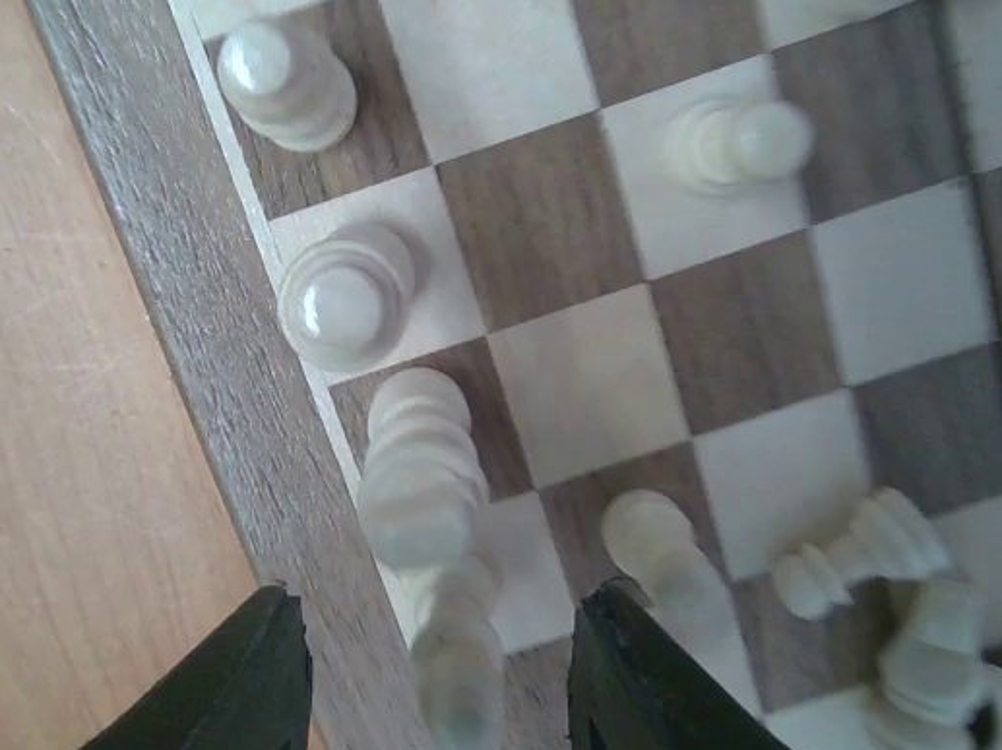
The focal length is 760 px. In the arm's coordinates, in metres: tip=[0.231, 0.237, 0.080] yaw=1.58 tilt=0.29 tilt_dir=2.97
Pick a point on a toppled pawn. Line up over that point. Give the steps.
Toppled pawn: at (729, 144)
Spot straight below the gripper: (428, 497)
Gap right in the picture: about 0.041 m
Gap up in the picture: about 0.061 m
Picture right, in the arm's axes = (cos(yaw), sin(yaw)) = (cos(1.58), sin(1.58)) = (-0.009, 1.000)
Picture up, in the arm's axes = (-sin(yaw), cos(yaw)) = (-1.000, -0.009)
Move = gap right * picture right + gap up * picture up = 0.041 * (-0.009, 1.000) + 0.061 * (-1.000, -0.009) = (-0.061, 0.040) m
Goal = tip + move = (0.231, 0.237) + (-0.061, 0.040) = (0.170, 0.277) m
Distance to move = sqrt((-0.061)^2 + 0.040^2) = 0.073 m
Already lined up (within 0.02 m)? 0.073 >= 0.02, so no
